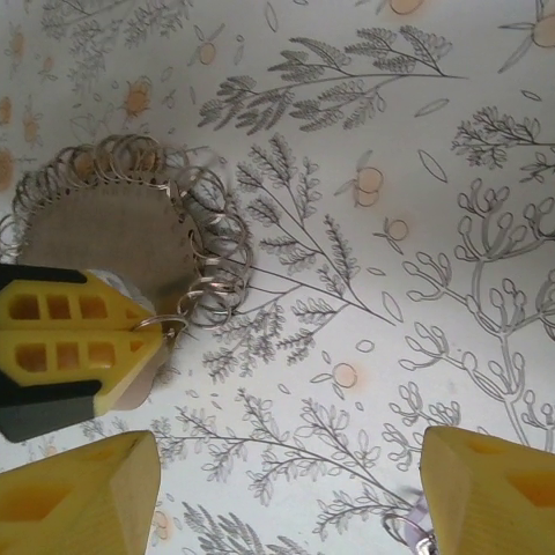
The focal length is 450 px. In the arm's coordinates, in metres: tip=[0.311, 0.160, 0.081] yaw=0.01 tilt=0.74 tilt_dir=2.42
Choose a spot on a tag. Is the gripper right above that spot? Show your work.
Tag: at (411, 532)
Spot straight below the gripper: (404, 387)
Error right in the picture ≈ 0.002 m
Error up in the picture ≈ -0.048 m
Picture right, in the arm's axes = (cos(yaw), sin(yaw)) = (cos(0.01), sin(0.01)) = (1.000, 0.010)
Picture up, in the arm's axes = (-sin(yaw), cos(yaw)) = (-0.010, 1.000)
Move = error right × picture right + error up × picture up = 0.002 × (1.000, 0.010) + (-0.048) × (-0.010, 1.000) = (0.002, -0.048) m
Goal = tip + move = (0.311, 0.160) + (0.002, -0.048) = (0.313, 0.112) m
Distance to move = √(0.002² + (-0.048)²) = 0.048 m
Lined up (within 0.02 m)? 0.048 ≥ 0.02, so no
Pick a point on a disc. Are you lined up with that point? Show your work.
Disc: at (96, 237)
Spot straight below the gripper: (404, 387)
Error right in the picture ≈ -0.164 m
Error up in the picture ≈ 0.063 m
Picture right, in the arm's axes = (cos(yaw), sin(yaw)) = (cos(0.01), sin(0.01)) = (1.000, 0.010)
Picture up, in the arm's axes = (-sin(yaw), cos(yaw)) = (-0.010, 1.000)
Move = error right × picture right + error up × picture up = -0.164 × (1.000, 0.010) + 0.063 × (-0.010, 1.000) = (-0.165, 0.061) m
Goal = tip + move = (0.311, 0.160) + (-0.165, 0.061) = (0.146, 0.221) m
Distance to move = √((-0.165)² + 0.061²) = 0.176 m
Lined up (within 0.02 m)? 0.176 ≥ 0.02, so no
